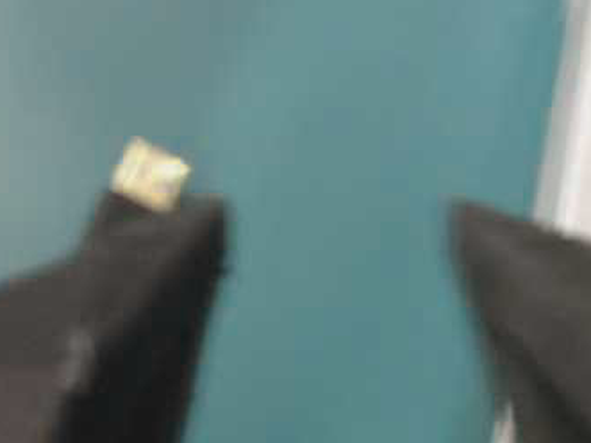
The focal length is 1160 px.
Seen from the camera, point [488, 434] lies at a depth of two hundred thirty millimetres.
Between point [224, 440] and point [454, 183], the more distant from the lens is point [454, 183].
Looking through the camera, point [454, 2] is about two hundred ninety millimetres away.
Judging by eye, point [254, 220] is two hundred fifty-one millimetres from the camera.
